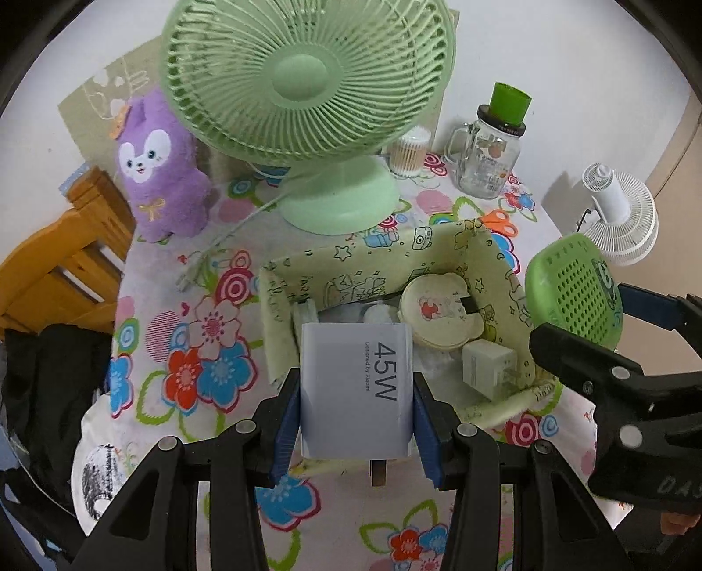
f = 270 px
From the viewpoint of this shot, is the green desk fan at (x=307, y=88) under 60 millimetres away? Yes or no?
No.
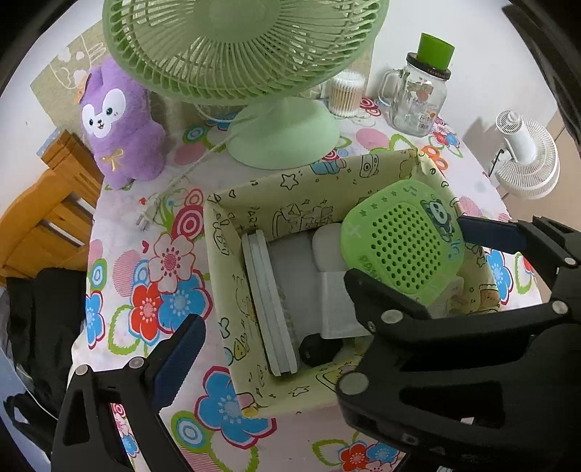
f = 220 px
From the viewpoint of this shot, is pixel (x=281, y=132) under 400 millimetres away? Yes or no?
Yes.
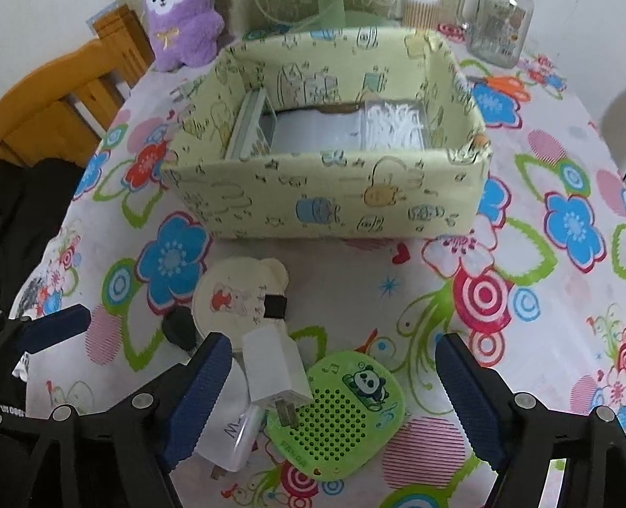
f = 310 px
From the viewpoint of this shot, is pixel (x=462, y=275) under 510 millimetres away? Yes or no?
Yes.
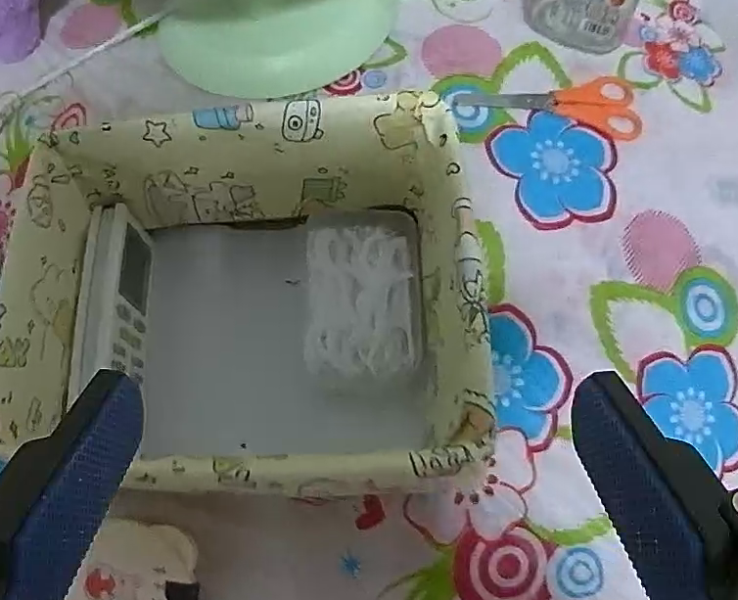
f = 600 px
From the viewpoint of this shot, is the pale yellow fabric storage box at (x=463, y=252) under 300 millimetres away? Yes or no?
Yes.
